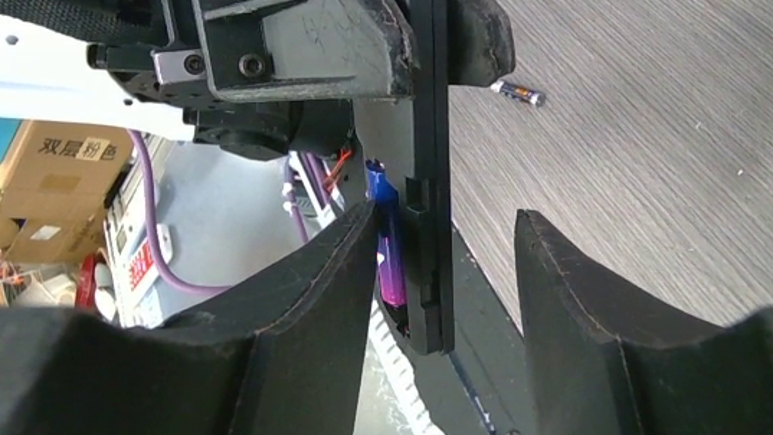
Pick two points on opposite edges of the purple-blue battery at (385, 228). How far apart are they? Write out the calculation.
Real size ≈ 3.9 cm
Opposite edges: (380, 163), (392, 306)
Size in the image = √((392 − 380)² + (306 − 163)²) = 144 px
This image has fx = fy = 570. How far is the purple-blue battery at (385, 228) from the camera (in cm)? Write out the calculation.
Distance = focal length × real size / size in the image = 570 × 3.9 / 144 = 15.4 cm
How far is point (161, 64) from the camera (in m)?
0.16
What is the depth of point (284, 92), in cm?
13.9
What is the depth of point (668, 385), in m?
0.05
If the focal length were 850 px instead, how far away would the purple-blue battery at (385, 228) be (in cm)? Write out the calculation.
Distance = focal length × real size / size in the image = 850 × 3.9 / 144 = 23.0 cm
